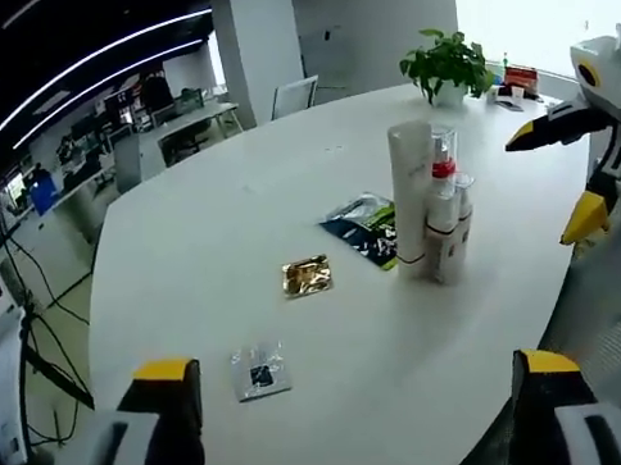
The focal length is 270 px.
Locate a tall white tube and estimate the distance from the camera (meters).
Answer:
[409, 194], 0.235 meters

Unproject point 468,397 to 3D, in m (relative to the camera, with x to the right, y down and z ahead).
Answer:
(0.136, 0.152, 0.179)

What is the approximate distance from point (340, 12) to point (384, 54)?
84.3 centimetres

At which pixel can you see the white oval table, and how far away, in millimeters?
(246, 220), 498 millimeters

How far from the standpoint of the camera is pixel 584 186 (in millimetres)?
348

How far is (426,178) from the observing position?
0.782 feet

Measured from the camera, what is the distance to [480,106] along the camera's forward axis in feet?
2.886

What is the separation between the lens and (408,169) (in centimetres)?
22.1

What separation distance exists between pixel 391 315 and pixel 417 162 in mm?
164

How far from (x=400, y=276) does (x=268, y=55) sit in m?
2.939

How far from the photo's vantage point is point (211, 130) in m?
3.189

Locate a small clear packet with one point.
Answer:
[259, 372]

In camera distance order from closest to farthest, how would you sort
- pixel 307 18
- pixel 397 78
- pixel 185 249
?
pixel 185 249, pixel 397 78, pixel 307 18

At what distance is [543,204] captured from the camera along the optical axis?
0.344 meters

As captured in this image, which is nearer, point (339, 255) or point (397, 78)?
point (339, 255)

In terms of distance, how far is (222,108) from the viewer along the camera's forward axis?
229.9cm

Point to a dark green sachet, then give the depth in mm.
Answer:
(366,228), 400 mm

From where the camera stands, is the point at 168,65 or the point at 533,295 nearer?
the point at 533,295

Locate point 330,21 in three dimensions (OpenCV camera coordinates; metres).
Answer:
(0.124, -2.618, 2.608)

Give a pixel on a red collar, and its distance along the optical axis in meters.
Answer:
(445, 167), 0.251 meters

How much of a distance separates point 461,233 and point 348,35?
3285mm

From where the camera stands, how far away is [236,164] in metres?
0.767

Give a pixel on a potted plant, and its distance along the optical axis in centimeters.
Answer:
(449, 64), 75.7 centimeters
